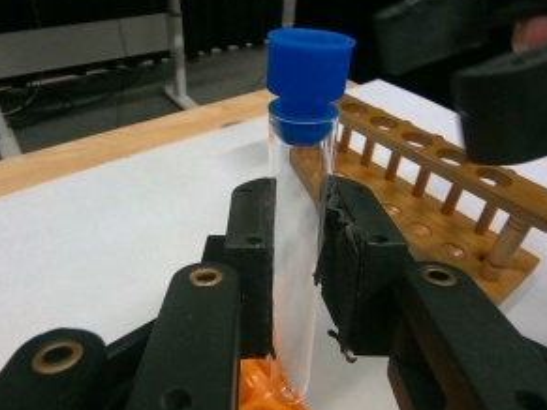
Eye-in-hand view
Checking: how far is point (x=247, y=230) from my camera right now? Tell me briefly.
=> Depth: 8.2 cm.
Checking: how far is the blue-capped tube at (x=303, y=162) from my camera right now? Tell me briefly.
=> Depth: 7.6 cm.
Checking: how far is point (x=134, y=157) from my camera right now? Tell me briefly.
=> Depth: 41.5 cm.
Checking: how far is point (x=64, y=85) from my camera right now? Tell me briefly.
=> Depth: 196.6 cm.
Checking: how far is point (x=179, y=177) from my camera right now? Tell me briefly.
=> Depth: 39.2 cm.
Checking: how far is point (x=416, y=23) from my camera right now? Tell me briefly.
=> Depth: 15.8 cm.
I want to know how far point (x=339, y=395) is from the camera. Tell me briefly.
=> 23.7 cm.
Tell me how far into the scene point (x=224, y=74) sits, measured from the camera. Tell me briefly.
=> Roughly 220.6 cm.
